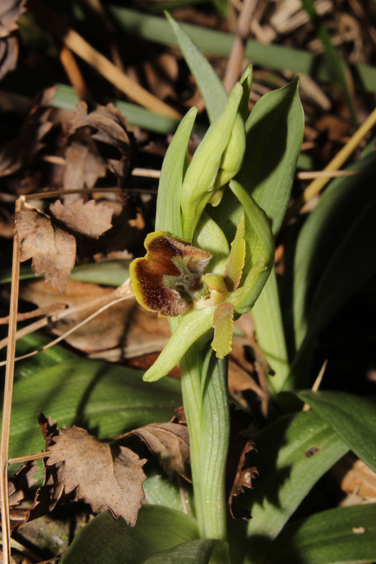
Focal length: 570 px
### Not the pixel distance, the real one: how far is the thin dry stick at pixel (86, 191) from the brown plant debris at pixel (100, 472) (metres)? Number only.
0.063

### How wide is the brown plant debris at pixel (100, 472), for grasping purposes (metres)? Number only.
0.011

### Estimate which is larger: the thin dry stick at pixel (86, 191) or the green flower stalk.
green flower stalk

